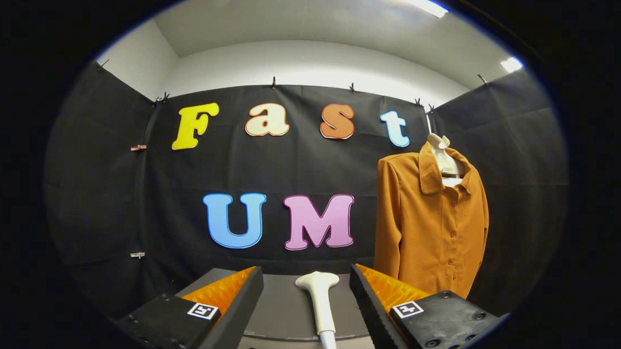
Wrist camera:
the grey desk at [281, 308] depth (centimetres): 30.5
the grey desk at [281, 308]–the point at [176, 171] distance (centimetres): 94.8
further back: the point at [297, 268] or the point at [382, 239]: point at [297, 268]
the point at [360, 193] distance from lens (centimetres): 94.1
